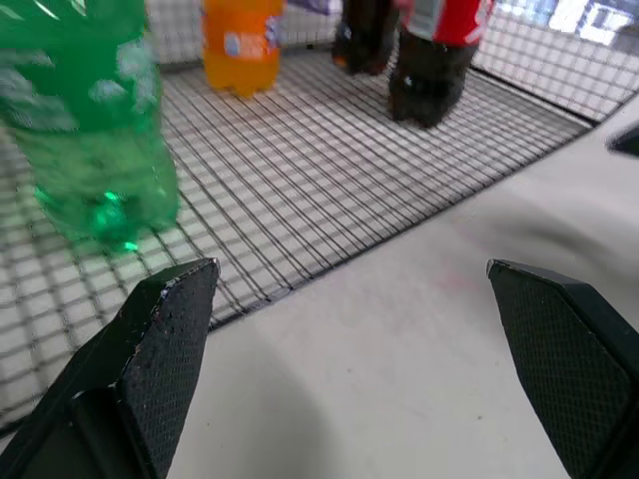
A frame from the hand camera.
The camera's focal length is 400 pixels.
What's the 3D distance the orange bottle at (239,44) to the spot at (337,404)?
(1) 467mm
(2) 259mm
2
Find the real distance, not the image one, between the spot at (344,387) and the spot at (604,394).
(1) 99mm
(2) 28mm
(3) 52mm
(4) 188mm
1
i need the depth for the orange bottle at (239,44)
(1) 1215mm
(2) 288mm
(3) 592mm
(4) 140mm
2
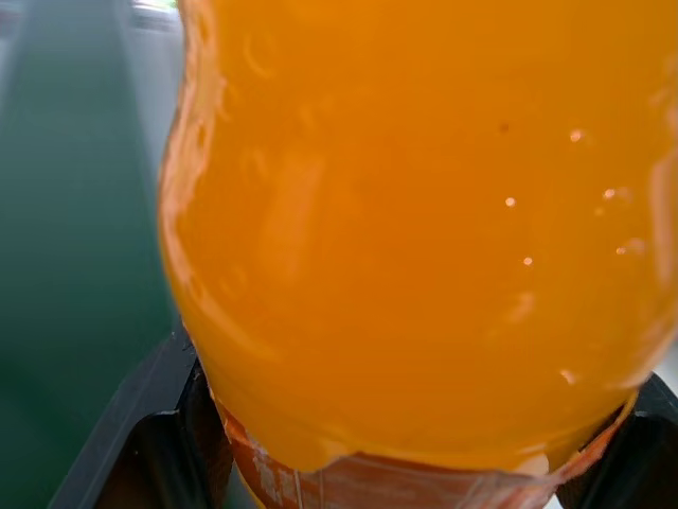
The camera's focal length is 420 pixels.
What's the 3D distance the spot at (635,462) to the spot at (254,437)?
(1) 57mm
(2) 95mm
1
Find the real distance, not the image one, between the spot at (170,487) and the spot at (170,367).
20mm.
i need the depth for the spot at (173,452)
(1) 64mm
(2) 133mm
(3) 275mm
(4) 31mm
1
